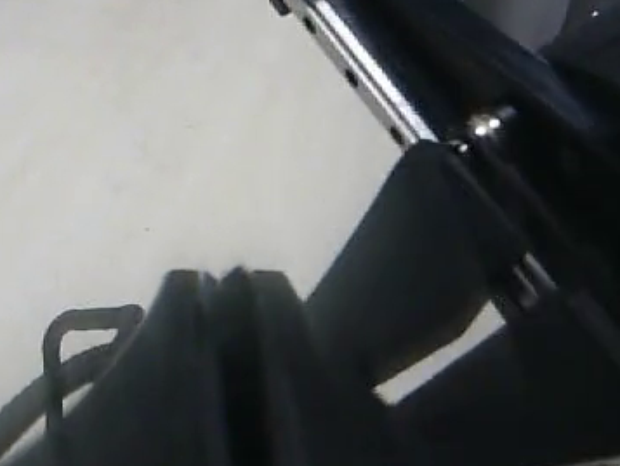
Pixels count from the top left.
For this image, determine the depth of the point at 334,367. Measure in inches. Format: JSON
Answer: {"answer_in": 3.6}
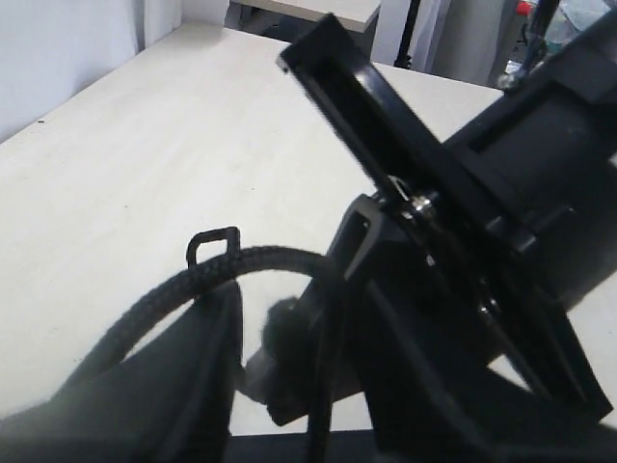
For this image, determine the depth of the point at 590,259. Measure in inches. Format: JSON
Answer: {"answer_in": 5.0}
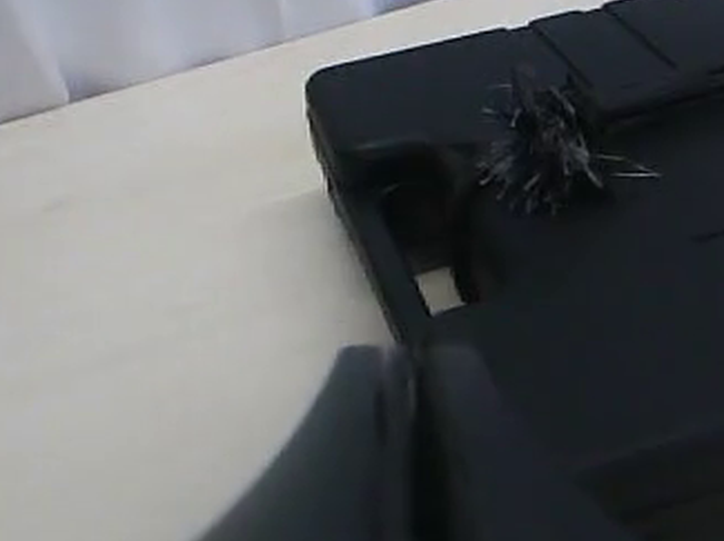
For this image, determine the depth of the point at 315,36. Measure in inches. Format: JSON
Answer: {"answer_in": 27.3}
